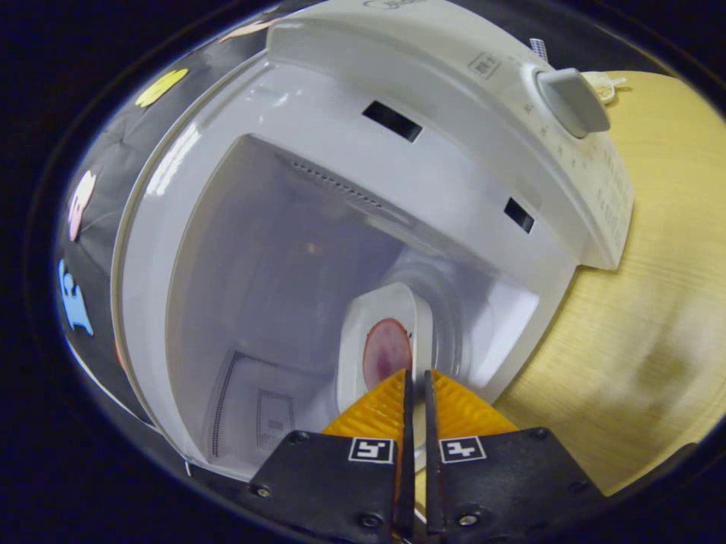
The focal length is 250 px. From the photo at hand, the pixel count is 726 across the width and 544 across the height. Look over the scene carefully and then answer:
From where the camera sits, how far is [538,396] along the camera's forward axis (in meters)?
0.11

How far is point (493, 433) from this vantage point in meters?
0.06

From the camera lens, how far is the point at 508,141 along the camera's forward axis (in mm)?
64

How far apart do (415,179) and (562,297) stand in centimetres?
13.6

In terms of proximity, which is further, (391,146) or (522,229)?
(522,229)

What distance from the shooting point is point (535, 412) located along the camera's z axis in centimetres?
10.6

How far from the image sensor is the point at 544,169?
0.07m

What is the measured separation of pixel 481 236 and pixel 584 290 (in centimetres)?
10.9

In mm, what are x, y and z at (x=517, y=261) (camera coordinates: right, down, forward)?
(79, -7, 107)

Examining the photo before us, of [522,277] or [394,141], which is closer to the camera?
[394,141]

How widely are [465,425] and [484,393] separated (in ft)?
0.25

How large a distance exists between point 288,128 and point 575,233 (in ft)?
0.48

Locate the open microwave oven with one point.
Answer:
(346, 226)

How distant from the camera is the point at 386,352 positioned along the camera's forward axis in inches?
6.64

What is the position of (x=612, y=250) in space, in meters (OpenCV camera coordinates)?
(0.138, -0.016, 0.080)

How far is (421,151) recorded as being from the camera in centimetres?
8.2

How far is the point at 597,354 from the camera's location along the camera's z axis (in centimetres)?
8.7
